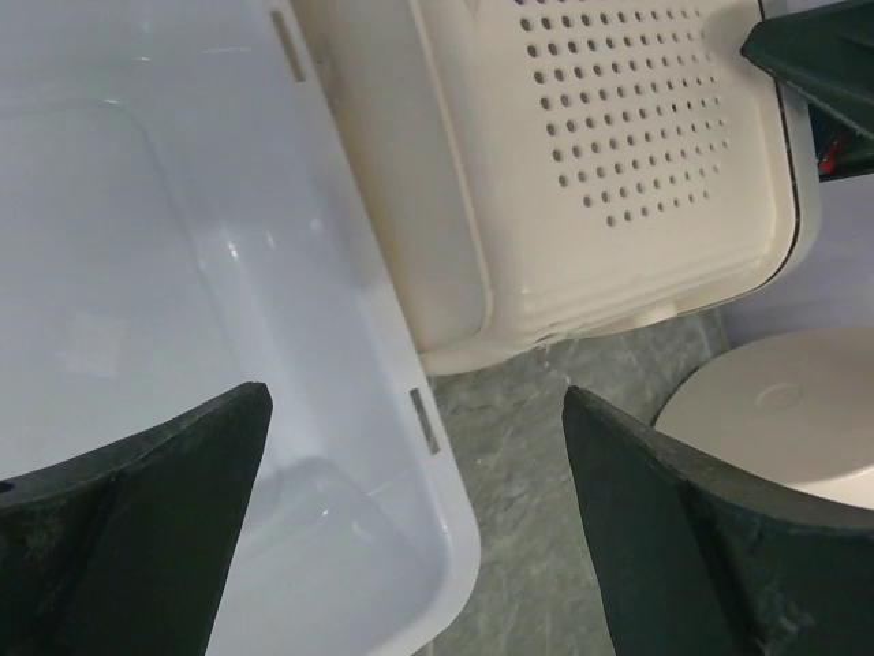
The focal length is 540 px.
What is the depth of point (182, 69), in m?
0.380
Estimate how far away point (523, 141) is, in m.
0.210
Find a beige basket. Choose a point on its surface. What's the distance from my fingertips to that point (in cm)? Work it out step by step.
Where the fingertips would meet: at (440, 399), depth: about 14.9 cm
Beige basket: at (571, 167), depth: about 21.9 cm
Forward = object depth - fingertip depth = 21.9 - 14.9 = 7.0 cm
Right of the fingertips: about 5.5 cm
Down from the fingertips: about -8.6 cm
Distance = sqrt(forward^2 + right^2 + down^2) = sqrt(7.0^2 + 5.5^2 + (-8.6)^2) = 12.4 cm
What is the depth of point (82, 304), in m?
0.340
